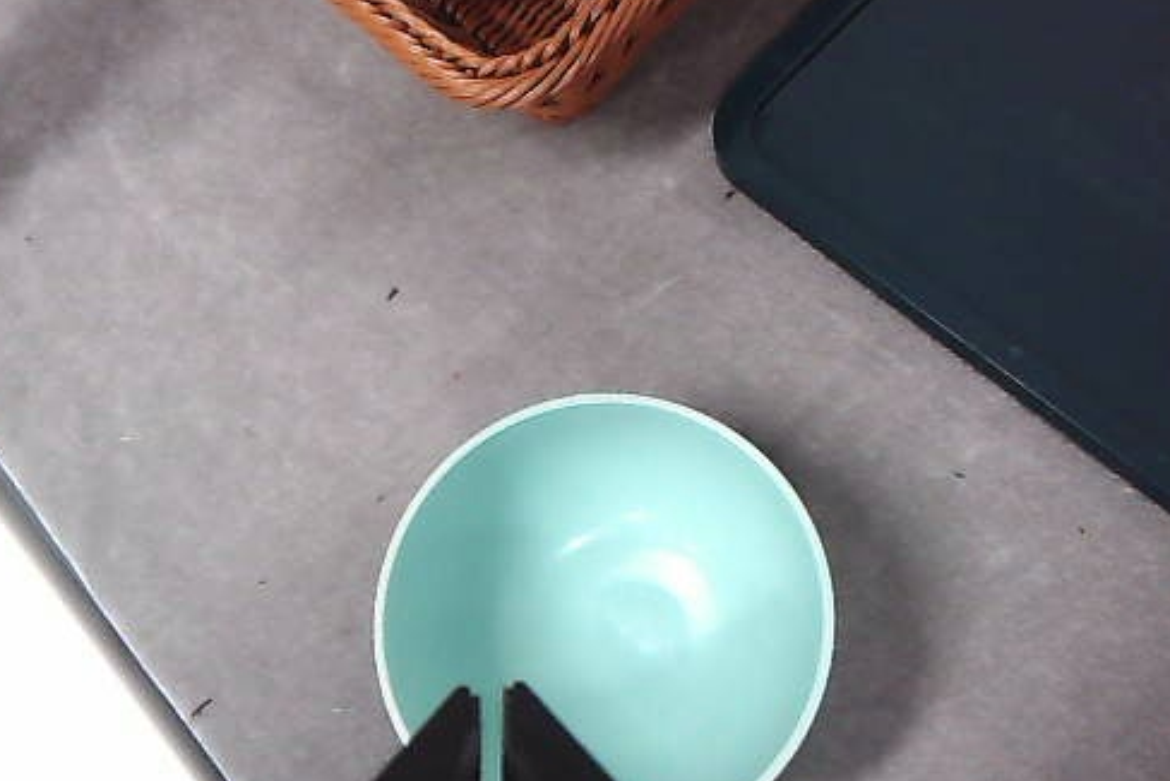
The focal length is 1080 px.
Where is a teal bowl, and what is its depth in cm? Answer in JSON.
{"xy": [606, 551], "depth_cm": 33.9}
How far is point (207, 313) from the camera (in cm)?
41.2
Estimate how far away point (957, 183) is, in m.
0.338
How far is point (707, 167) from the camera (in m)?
0.369
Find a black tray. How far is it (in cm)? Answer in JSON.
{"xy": [991, 123], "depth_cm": 34.1}
